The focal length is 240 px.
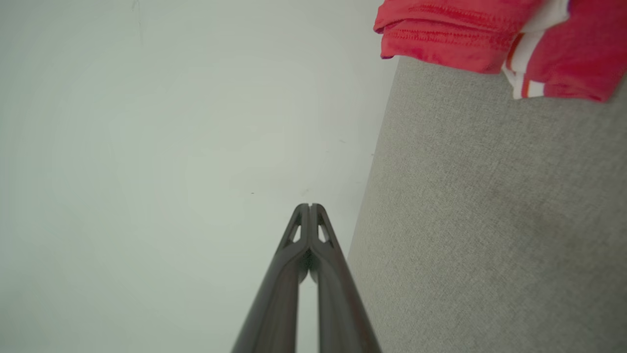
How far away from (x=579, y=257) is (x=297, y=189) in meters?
0.447

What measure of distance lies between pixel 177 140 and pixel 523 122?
55.3 centimetres

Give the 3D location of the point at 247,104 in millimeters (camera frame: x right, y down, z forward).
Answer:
(-129, -146, 481)

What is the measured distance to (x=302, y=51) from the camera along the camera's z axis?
0.458 metres

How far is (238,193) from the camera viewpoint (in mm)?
527

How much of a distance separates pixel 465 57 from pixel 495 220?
0.313ft

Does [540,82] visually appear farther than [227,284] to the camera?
No

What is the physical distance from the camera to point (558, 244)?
0.358 feet

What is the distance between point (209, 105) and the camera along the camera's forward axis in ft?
1.590

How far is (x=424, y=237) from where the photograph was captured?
206mm

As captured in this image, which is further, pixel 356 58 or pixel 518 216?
pixel 356 58

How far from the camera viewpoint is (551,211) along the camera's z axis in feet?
0.371

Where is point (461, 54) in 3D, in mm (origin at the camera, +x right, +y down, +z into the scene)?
(71, -58, 112)

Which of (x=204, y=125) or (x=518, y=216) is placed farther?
(x=204, y=125)

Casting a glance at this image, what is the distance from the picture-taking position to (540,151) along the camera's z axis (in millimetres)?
118

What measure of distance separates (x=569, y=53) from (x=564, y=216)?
0.071m

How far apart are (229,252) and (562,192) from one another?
0.578 m

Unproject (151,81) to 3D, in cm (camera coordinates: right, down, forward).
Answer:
(-32.5, -19.6, 48.0)

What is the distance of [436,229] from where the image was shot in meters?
0.192

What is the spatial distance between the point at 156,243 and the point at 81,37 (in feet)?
1.493

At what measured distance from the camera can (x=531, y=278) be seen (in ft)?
0.397
